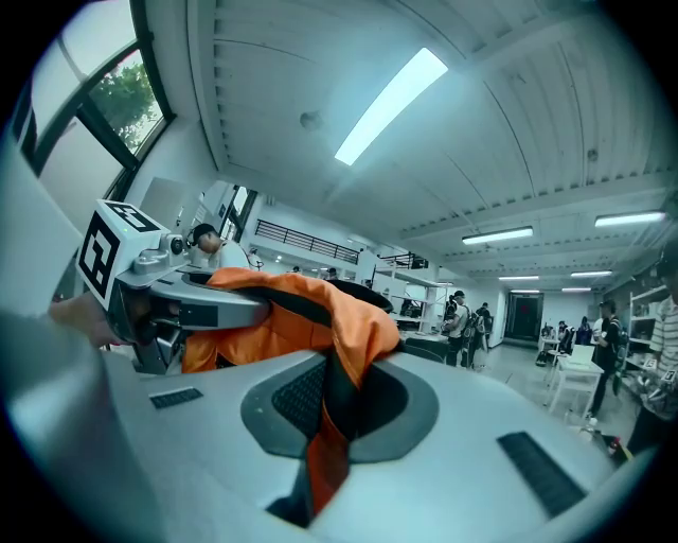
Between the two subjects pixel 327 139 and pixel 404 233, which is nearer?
pixel 327 139

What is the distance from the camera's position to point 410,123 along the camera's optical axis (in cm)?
115.3

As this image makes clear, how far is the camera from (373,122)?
36.79 inches

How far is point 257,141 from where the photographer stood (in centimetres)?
167.3

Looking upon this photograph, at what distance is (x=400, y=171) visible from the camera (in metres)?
1.837

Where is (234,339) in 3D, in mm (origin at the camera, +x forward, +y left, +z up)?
(136, 111, -75)

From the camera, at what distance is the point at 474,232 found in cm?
265.8

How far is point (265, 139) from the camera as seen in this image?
163.6 cm

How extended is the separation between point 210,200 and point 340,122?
8.334 ft

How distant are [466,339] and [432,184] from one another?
2.411 metres

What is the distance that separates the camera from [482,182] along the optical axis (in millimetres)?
1507

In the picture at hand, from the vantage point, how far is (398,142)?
1.418 meters

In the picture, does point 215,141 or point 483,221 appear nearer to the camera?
point 215,141

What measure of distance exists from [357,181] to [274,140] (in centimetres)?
129.6

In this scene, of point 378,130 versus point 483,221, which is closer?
point 378,130

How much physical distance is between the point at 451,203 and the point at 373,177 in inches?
50.61

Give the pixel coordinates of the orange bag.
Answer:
(355, 317)

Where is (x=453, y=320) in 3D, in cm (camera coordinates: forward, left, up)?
(221.7, -179.3, -87.7)
